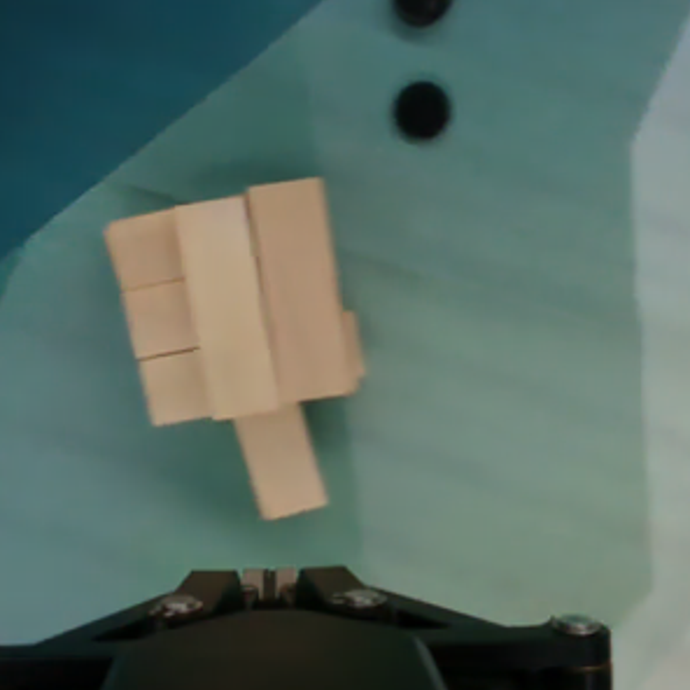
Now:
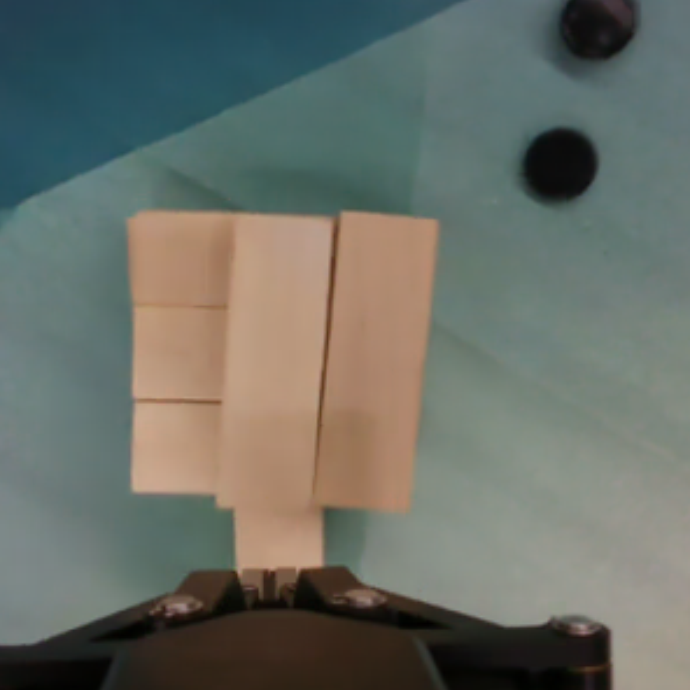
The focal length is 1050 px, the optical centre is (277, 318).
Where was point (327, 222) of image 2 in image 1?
[240, 198]
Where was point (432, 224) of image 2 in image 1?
[317, 181]
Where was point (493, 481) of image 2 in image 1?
[432, 363]
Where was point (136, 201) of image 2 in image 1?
[111, 217]
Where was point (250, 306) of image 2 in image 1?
[200, 272]
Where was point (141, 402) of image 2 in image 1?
[143, 360]
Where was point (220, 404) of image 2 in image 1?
[198, 349]
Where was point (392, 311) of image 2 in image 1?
[303, 251]
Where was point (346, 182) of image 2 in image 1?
[266, 164]
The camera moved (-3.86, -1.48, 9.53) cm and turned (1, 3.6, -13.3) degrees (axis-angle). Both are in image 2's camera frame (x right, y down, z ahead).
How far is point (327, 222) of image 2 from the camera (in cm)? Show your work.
Match in image 1: (240, 198)
Lens distortion: small
Corrected for the turn = (240, 198) rotated by (-1, -3.6, 13.3) degrees = (201, 203)
Shift in x = 201 - 327 = -126 px
Pixels from centre = 201 - 277 = -76 px
Depth = (focal length · move right - pixels from centre · move ahead) / shift = (1050 · (-3.86) - (-76) · 9.53) / (-126) = (-4053 - (-724.28)) / (-126) = -3328.72 / (-126) = 26.4 cm
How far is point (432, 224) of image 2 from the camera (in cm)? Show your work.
Match in image 1: (317, 181)
Lens distortion: small
Corrected for the turn = (317, 181) rotated by (-1, -3.6, 13.3) degrees = (280, 205)
Shift in x = 280 - 432 = -152 px
Pixels from centre = 280 - 277 = 3 px
Depth = (focal length · move right - pixels from centre · move ahead) / shift = (1050 · (-3.86) - 3 · 9.53) / (-152) = (-4053 - 28.59) / (-152) = -4081.59 / (-152) = 26.9 cm
